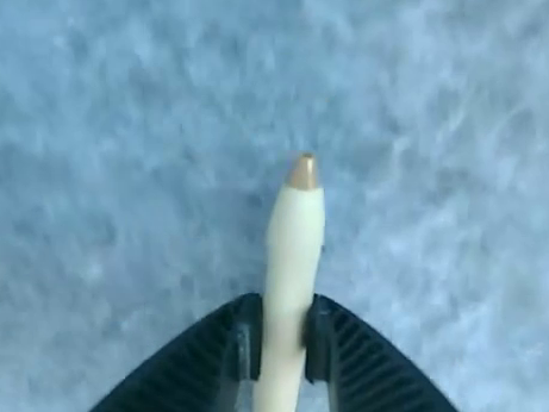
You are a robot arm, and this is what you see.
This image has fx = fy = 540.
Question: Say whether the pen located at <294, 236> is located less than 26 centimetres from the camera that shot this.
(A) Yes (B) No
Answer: (A) Yes

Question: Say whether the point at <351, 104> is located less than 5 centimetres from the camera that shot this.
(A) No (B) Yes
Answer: (A) No

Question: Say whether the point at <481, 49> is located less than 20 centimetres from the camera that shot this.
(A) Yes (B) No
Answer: (A) Yes

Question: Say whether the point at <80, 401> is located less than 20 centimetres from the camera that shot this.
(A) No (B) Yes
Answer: (B) Yes

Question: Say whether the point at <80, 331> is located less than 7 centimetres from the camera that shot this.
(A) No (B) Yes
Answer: (A) No

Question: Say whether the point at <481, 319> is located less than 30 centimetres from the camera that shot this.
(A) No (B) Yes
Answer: (B) Yes

